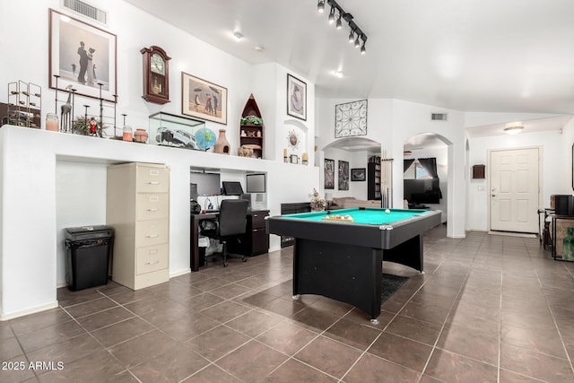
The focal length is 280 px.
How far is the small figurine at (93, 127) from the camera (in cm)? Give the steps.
Opposite edges: (93, 117), (93, 136)
Real span ≈ 21.4 cm
Span in the image = 136 - 117 = 19 px
Distance = focal length × real span / span in the image = 280 × 21.4 / 19 = 315.4 cm
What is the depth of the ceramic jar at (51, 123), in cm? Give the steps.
Opposite edges: (52, 113), (52, 131)
Real span ≈ 18.4 cm
Span in the image = 131 - 113 = 18 px
Distance = focal length × real span / span in the image = 280 × 18.4 / 18 = 286.2 cm
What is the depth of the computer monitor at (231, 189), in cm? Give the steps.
Opposite edges: (222, 188), (242, 188)
Real span ≈ 36.6 cm
Span in the image = 242 - 222 = 20 px
Distance = focal length × real span / span in the image = 280 × 36.6 / 20 = 512.4 cm
